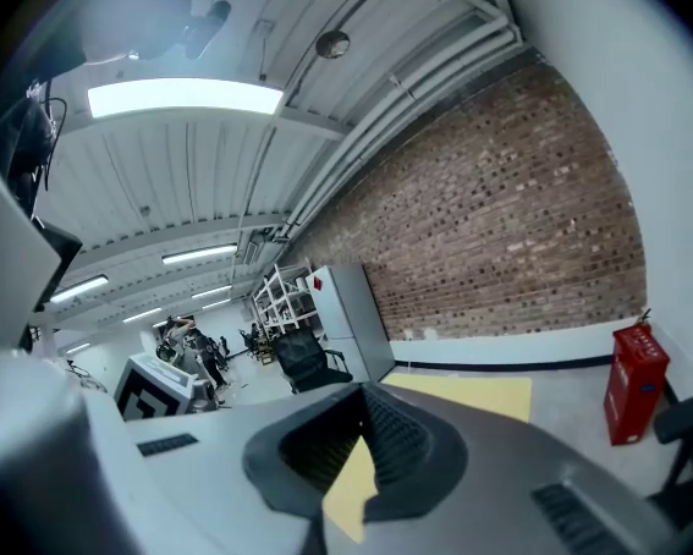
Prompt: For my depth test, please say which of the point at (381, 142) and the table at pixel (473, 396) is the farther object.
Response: the point at (381, 142)

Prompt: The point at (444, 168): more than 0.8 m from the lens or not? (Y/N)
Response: Y

